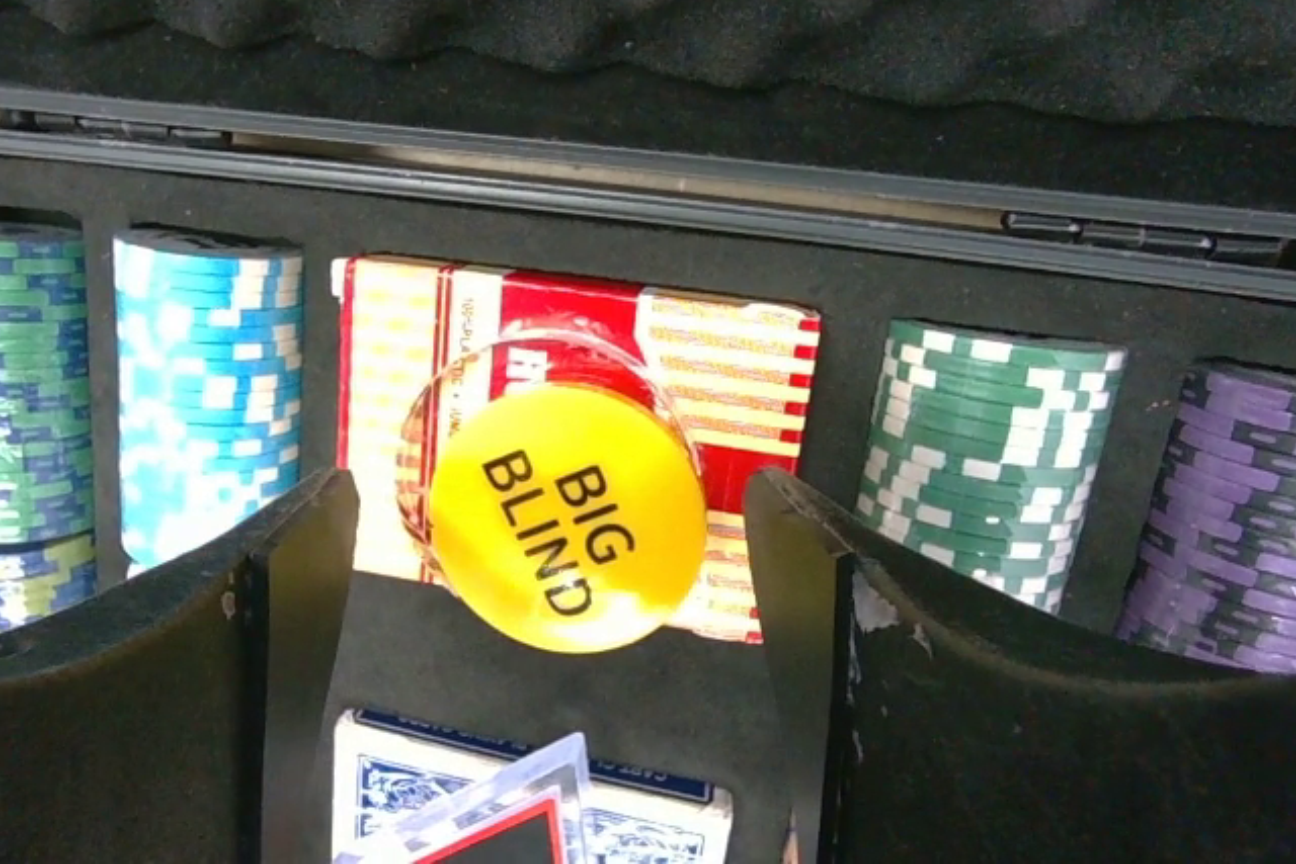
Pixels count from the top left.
depth to the yellow BIG BLIND button at [570, 519]:
15 cm
grip width for the yellow BIG BLIND button at [570, 519]:
5 cm
estimated depth of the blue deck at [395, 792]:
20 cm
the red card deck at [717, 349] camera distance:
16 cm
